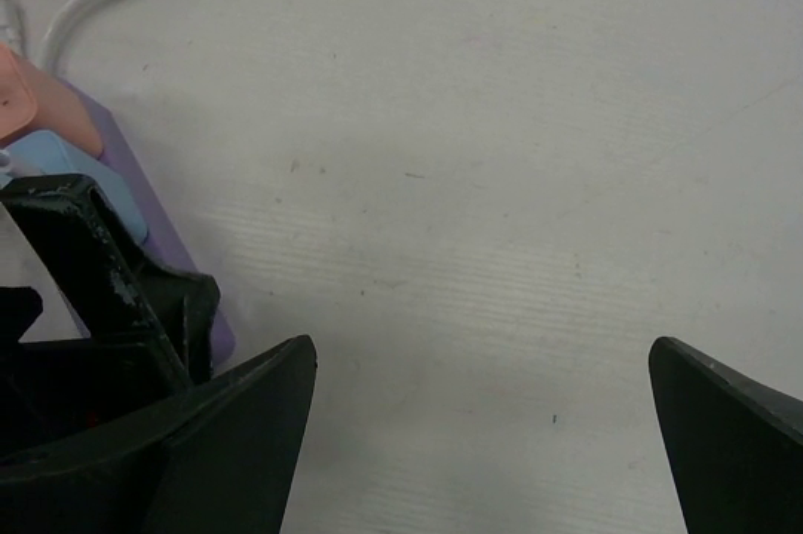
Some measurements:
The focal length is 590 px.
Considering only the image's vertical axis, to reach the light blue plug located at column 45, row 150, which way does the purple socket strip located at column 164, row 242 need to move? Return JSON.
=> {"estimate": "up"}
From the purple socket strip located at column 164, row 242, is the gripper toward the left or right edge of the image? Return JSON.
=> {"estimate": "right"}
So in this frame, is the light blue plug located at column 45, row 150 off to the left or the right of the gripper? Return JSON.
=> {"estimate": "left"}
